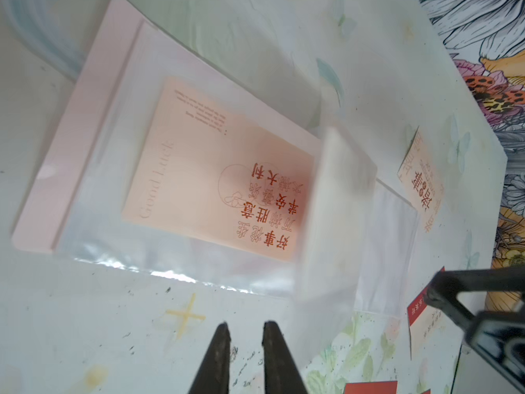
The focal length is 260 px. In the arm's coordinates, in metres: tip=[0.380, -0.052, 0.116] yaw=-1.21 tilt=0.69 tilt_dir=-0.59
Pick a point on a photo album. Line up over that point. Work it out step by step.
Photo album: pixel (65, 167)
Where the gripper would land: (165, 256)
Error right in the image ≈ -0.054 m
Error up in the image ≈ 0.058 m
Image right, in the arm's axes = (cos(yaw), sin(yaw)) = (cos(-1.21), sin(-1.21)) = (0.353, -0.936)
Image up, in the arm's axes = (-sin(yaw), cos(yaw)) = (0.936, 0.353)
Move = error right × image right + error up × image up = -0.054 × (0.353, -0.936) + 0.058 × (0.936, 0.353) = (0.035, 0.071) m
Goal = tip + move = (0.380, -0.052) + (0.035, 0.071) = (0.415, 0.019) m
Length of the move = √(0.035² + 0.071²) = 0.079 m
Lined up already (within 0.02 m)? 0.079 ≥ 0.02, so no
